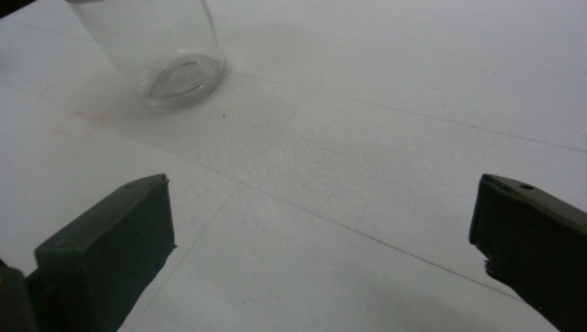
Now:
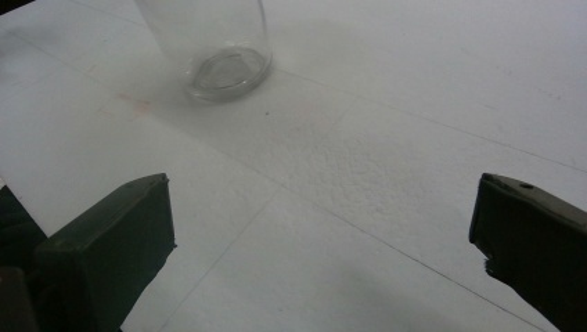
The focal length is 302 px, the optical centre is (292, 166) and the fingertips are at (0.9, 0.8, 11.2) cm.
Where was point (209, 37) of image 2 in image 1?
[160, 46]
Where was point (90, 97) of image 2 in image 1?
[46, 117]
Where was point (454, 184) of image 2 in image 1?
[404, 162]
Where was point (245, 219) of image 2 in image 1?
[206, 218]
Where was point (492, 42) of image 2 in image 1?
[433, 28]
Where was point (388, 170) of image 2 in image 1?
[342, 156]
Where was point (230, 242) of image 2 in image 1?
[192, 243]
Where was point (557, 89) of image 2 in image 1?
[493, 65]
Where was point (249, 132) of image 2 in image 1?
[207, 134]
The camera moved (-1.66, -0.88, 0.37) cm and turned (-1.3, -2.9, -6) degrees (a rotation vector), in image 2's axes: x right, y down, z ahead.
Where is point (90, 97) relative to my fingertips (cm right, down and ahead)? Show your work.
Same point in image 1: (46, 117)
Lens distortion: small, but there's too little parallax to triangulate reliably
Estimated depth ≈ 27.7 cm
Right of the camera ≈ -18.7 cm
Down from the camera ≈ -6.4 cm
From the fingertips = (right, down, depth) - fingertips = (-18.7, -6.4, 27.7) - (0.9, 0.8, 11.2) = (-19.6, -7.2, 16.5) cm
Between the fingers? no
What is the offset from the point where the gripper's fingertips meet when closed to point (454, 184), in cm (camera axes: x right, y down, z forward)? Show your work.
Same point in image 1: (404, 162)
Lens distortion: small
Without the rotation = (404, 162) rotated by (1.3, 2.9, 6) degrees = (422, 168)
Shift in x = 422 - 454 = -32 px
Pixels from centre = 422 - 292 = 130 px
Depth = (focal length · move right - pixels from centre · move ahead) / shift = (302 · (-1.66) - 130 · 0.37) / (-32) = (-501.32 - 48.1) / (-32) = -549.42 / (-32) = 17.2 cm
Right of the camera = (x - centre x) · depth / focal length = (454 - 292) · 17.2 / 302 = 9.2 cm
Down from the camera = (y - centre y) · depth / focal length = (184 - 166) · 17.2 / 302 = 1.0 cm
From the fingertips = (right, down, depth) - fingertips = (9.2, 1.0, 17.2) - (0.9, 0.8, 11.2) = (8.3, 0.2, 6.0) cm
Between the fingers? no
